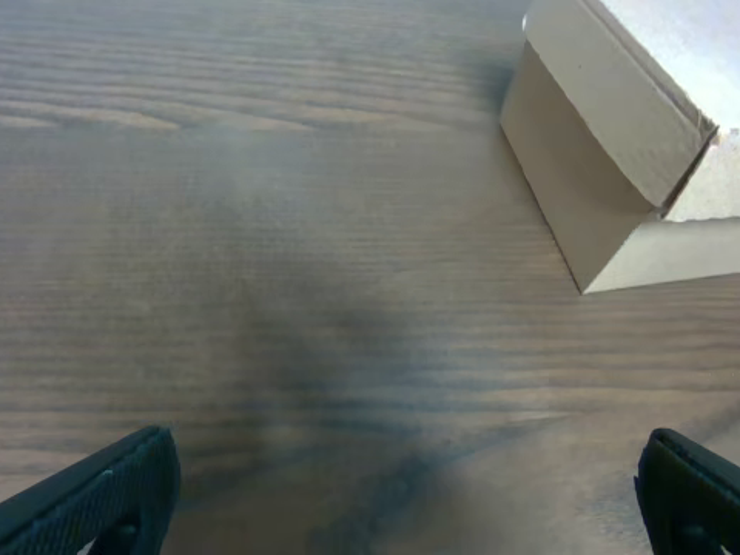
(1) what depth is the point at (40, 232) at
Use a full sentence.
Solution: The camera's distance to the point at (40, 232) comes out to 23.9 cm.
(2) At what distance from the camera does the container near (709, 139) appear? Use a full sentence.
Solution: Looking through the camera, the container near (709, 139) is about 16.0 cm away.
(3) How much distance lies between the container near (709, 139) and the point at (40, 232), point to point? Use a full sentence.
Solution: Measured in 3D, the distance from the container near (709, 139) to the point at (40, 232) is 27.7 cm.
